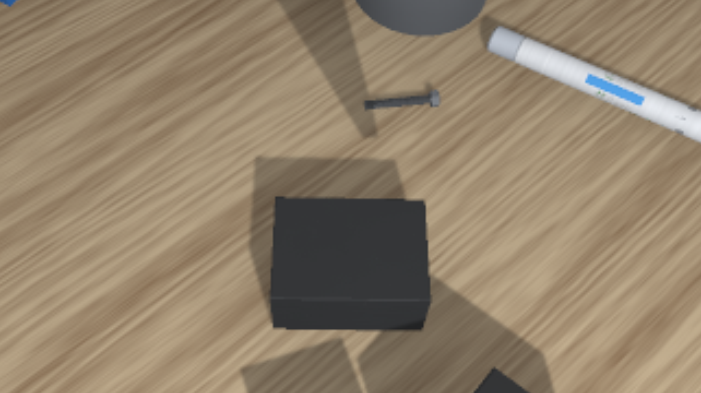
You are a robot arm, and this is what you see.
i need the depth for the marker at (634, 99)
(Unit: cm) about 31.5 centimetres
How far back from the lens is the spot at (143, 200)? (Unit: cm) about 28.9 centimetres
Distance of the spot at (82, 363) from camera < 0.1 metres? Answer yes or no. no
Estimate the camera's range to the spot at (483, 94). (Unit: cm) about 32.6 centimetres
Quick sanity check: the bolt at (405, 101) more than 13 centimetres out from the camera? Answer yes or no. yes
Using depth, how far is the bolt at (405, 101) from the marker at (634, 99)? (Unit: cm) about 9.2 centimetres
